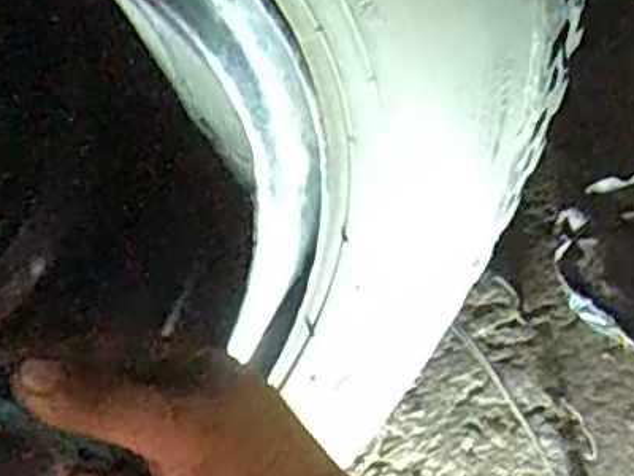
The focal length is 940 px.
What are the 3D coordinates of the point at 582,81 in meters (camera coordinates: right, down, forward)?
(0.244, -0.144, 0.854)

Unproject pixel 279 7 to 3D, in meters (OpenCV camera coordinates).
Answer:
(-0.011, -0.070, 0.287)

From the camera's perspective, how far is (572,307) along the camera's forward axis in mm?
803

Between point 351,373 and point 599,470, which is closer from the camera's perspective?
point 351,373

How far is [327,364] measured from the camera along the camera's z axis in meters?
0.484

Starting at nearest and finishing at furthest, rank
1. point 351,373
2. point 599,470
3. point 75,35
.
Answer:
1. point 75,35
2. point 351,373
3. point 599,470

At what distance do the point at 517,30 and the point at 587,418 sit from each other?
0.494 m

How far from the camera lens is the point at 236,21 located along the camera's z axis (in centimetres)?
28.8

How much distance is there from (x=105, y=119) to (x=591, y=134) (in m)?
0.560

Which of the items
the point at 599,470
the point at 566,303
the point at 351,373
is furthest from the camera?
the point at 566,303

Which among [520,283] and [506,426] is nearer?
[506,426]

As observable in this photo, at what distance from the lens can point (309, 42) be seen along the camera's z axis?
0.303 m

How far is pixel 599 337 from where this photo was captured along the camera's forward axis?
786 mm

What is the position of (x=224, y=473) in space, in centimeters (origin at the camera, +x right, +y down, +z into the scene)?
(-3.3, 8.5, 34.3)

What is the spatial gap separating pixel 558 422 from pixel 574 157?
10.20 inches

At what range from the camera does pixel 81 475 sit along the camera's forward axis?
0.371 metres

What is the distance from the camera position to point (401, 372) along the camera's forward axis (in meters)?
0.500

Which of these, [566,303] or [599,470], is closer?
[599,470]

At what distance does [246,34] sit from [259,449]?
5.98 inches

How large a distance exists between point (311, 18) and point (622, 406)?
0.563m

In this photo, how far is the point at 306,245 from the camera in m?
0.386

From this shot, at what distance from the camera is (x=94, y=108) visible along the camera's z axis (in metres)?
0.415

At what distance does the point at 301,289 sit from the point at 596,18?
53.5 centimetres
